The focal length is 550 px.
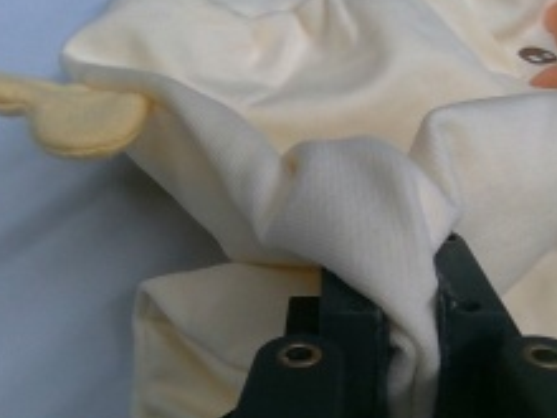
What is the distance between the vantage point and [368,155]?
9.4 centimetres

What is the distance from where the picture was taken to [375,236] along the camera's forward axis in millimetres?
87

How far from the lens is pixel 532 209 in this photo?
0.116 m

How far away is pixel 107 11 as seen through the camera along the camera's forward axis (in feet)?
0.492

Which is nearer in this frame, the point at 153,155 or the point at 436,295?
the point at 436,295

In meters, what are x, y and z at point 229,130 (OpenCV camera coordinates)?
(-0.009, -0.014, 0.102)

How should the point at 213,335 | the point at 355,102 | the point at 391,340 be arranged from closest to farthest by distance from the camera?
the point at 391,340
the point at 213,335
the point at 355,102

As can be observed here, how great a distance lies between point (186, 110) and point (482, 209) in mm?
63

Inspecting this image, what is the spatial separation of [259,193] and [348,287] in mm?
23

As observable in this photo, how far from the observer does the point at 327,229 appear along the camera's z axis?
3.51 inches

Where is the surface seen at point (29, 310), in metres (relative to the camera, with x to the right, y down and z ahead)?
(-0.062, 0.026, 0.144)

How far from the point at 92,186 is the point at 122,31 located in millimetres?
45

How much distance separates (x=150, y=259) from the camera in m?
0.155

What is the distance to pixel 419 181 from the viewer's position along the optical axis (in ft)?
0.307

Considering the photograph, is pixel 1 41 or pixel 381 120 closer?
pixel 381 120

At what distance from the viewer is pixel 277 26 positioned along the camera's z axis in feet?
0.580

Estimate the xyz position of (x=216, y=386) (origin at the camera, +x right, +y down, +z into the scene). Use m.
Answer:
(-0.013, 0.037, 0.116)

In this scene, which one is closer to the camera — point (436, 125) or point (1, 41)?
point (436, 125)

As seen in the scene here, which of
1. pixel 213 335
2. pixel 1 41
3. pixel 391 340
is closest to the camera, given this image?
pixel 391 340

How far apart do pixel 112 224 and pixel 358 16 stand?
98mm

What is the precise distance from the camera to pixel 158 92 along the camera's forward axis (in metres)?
0.109

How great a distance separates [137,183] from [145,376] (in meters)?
0.065
